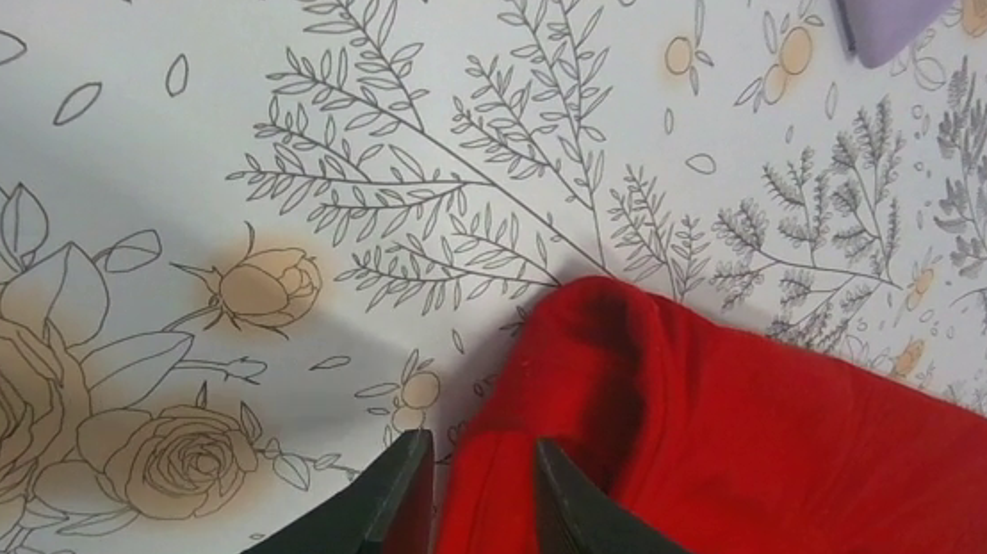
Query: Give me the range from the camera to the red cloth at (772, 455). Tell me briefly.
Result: About 24.4 cm.
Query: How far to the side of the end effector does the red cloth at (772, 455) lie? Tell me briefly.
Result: Maybe 10.2 cm to the right.
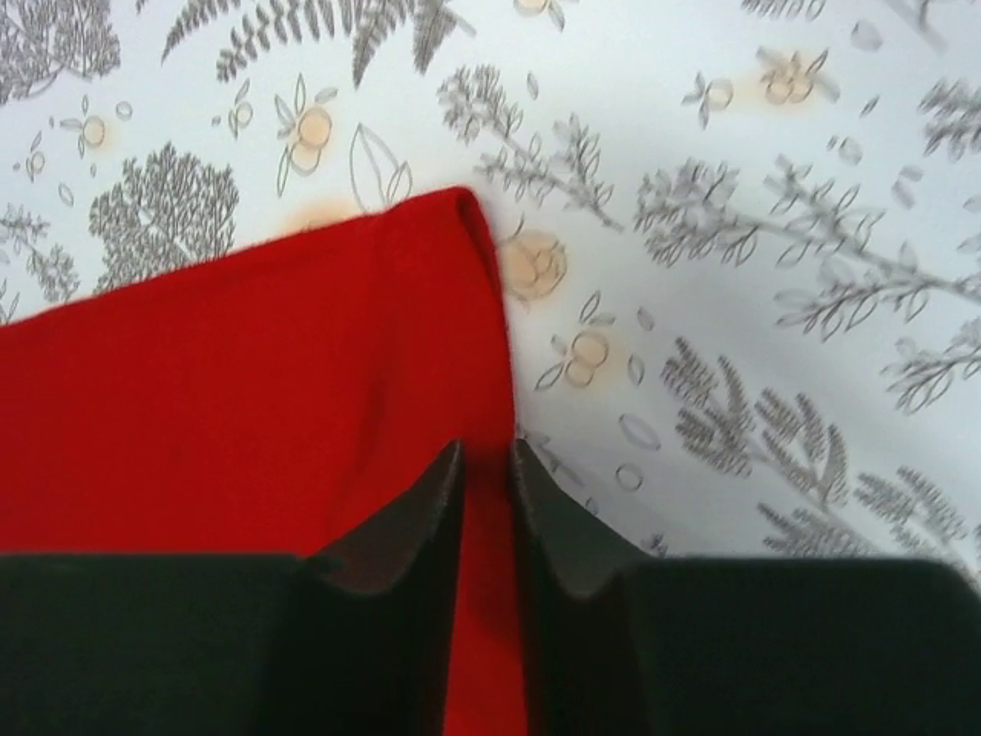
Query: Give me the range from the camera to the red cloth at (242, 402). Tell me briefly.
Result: About 17.4 cm.
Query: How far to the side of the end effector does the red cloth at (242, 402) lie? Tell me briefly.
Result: Maybe 7.1 cm to the left.
